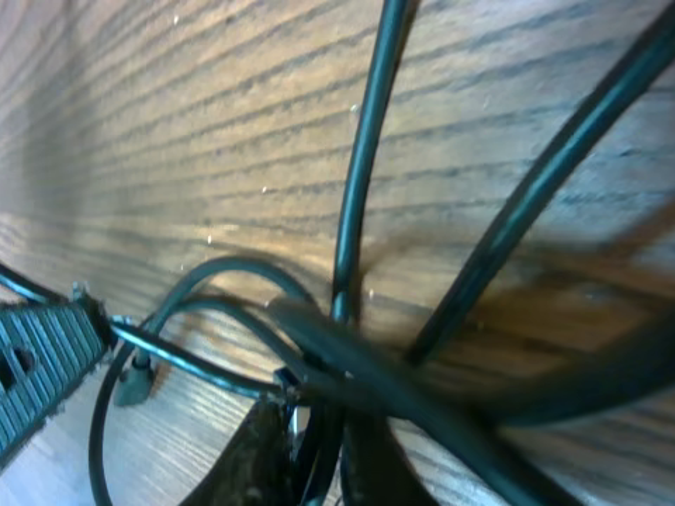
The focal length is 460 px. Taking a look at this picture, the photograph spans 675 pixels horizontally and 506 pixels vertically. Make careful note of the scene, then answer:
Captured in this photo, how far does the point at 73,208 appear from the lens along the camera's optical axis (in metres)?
0.182

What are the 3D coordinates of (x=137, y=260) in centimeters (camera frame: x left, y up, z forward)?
(7.1, -0.3, 16.0)

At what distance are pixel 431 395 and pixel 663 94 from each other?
0.209ft

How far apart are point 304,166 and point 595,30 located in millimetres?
59

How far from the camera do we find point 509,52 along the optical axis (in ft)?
0.234

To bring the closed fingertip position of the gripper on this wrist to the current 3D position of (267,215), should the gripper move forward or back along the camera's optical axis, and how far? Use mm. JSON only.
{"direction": "forward", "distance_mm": 18}

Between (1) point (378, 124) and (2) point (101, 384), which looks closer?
(1) point (378, 124)

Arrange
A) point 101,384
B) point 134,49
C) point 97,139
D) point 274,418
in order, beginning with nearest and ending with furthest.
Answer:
point 274,418 < point 134,49 < point 97,139 < point 101,384

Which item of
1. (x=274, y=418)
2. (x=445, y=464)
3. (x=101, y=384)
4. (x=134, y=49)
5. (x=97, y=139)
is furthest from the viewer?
(x=101, y=384)

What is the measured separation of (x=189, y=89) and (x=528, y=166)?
0.089 meters

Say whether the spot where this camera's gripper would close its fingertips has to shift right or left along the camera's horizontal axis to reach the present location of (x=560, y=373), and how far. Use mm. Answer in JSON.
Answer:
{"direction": "right", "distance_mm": 41}

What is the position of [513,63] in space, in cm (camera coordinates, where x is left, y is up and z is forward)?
(-2.7, 2.9, 7.1)

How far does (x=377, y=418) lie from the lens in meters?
0.077

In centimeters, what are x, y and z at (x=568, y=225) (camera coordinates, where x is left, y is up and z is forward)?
(-3.6, 0.4, 7.3)

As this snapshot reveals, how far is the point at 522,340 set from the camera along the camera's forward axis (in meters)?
0.082

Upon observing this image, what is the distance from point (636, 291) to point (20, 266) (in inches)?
10.95

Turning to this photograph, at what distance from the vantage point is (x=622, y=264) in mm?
69

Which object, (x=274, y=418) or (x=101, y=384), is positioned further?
(x=101, y=384)

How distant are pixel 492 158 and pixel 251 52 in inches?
2.38

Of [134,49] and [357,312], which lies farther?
[134,49]

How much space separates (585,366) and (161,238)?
0.123 meters

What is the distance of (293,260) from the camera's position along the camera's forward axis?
0.112m

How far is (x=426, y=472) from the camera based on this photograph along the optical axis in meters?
0.103

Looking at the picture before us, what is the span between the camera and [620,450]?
0.076 m

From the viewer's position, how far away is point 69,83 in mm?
158

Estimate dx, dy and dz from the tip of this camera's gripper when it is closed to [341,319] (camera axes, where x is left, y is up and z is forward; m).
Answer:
(-0.004, 0.019, 0.009)

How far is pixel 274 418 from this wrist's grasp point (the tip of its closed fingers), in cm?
2.2
